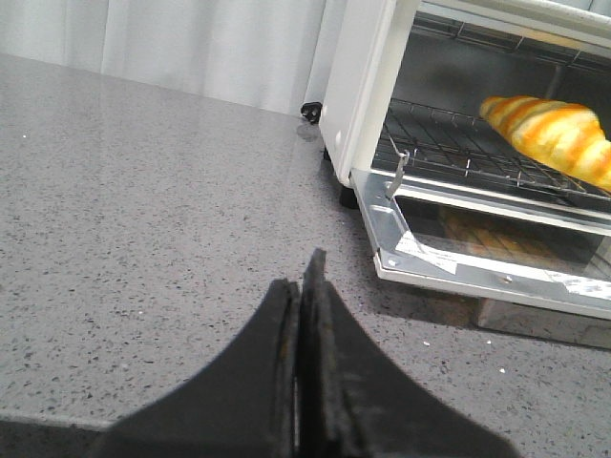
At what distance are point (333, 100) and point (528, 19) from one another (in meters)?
0.22

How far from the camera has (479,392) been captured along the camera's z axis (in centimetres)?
24.2

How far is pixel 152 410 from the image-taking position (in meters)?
0.06

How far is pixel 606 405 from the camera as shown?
0.835 ft

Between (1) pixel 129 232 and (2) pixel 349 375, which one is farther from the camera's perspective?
(1) pixel 129 232

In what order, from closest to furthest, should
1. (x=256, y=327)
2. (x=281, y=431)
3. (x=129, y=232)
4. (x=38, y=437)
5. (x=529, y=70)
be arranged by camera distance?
(x=281, y=431) < (x=256, y=327) < (x=38, y=437) < (x=129, y=232) < (x=529, y=70)

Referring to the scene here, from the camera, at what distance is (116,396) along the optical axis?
0.19 metres

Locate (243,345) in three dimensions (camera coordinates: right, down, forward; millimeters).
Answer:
(-11, 25, 85)

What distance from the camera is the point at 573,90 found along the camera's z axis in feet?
1.79

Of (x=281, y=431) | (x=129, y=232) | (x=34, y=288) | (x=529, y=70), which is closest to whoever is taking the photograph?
(x=281, y=431)

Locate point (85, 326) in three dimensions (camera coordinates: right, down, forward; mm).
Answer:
(-104, 56, 223)

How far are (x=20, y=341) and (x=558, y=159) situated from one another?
16.10 inches

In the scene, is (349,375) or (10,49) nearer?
(349,375)

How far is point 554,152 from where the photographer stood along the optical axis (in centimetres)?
40.6

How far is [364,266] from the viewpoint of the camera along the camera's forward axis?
0.34m

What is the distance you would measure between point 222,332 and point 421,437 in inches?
7.68

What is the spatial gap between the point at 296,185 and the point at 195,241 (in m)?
0.17

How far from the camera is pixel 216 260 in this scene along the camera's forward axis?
30.2cm

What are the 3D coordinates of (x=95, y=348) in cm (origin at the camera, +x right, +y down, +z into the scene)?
(-9.5, 6.3, 21.2)

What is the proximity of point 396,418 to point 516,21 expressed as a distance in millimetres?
355

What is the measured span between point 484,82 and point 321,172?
0.25 metres

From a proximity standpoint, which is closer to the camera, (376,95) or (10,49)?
(376,95)

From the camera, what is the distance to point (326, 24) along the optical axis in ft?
2.34
